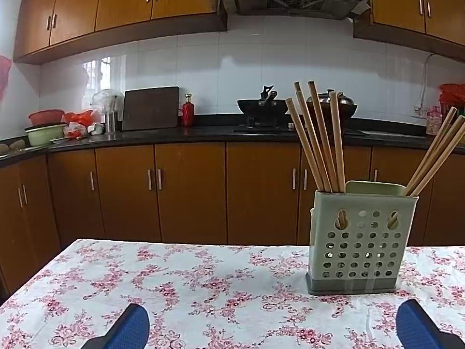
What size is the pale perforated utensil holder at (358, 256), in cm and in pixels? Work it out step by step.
Physical size ≈ 15.2 cm
Edge pixels: (356, 293), (366, 182)
Size in pixels = √((366 - 356)² + (293 - 182)²) = 111 px
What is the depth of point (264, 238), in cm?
159.7
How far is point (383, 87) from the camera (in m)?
1.859
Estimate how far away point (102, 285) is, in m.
0.366
